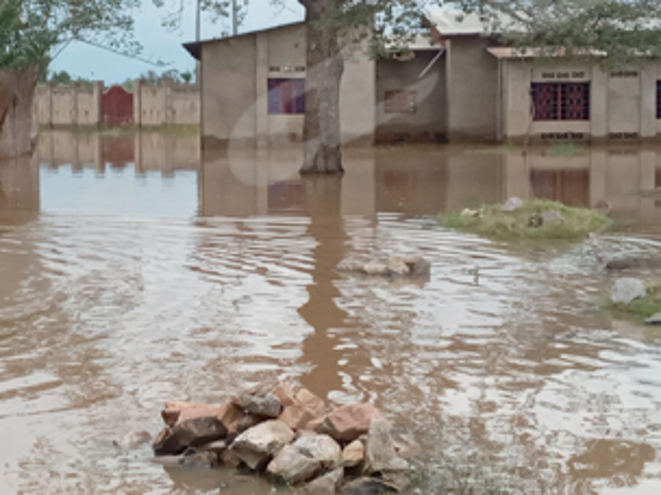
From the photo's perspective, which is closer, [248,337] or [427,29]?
[248,337]

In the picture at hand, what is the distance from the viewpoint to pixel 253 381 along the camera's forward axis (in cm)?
687

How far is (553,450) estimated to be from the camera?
18.7 ft

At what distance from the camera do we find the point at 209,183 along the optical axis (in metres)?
22.0

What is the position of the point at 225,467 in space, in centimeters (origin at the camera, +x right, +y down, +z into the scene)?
(-45, 93, 532)

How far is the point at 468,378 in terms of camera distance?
7.01 m

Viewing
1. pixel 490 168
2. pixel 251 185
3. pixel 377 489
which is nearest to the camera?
pixel 377 489

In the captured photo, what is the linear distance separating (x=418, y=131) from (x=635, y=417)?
28.4 metres

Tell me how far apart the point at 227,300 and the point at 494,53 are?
2478 cm

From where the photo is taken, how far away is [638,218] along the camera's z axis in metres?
15.8

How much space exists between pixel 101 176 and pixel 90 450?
1874 centimetres

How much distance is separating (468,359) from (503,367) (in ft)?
0.89

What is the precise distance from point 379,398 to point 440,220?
8.84 meters

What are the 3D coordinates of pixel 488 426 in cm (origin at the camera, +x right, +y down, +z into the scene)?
(72, 84, 606)

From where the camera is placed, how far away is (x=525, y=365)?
290 inches

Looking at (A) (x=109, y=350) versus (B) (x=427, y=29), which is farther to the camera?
(B) (x=427, y=29)

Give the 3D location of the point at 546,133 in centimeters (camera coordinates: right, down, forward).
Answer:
(555, -298, 3384)

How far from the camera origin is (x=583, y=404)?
6.51m

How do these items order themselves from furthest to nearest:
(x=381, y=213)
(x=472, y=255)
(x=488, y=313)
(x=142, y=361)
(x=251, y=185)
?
(x=251, y=185) → (x=381, y=213) → (x=472, y=255) → (x=488, y=313) → (x=142, y=361)

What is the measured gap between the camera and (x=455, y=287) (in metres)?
10.2

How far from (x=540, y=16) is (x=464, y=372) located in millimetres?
15446

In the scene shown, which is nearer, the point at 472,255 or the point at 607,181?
the point at 472,255

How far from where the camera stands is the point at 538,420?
20.4ft
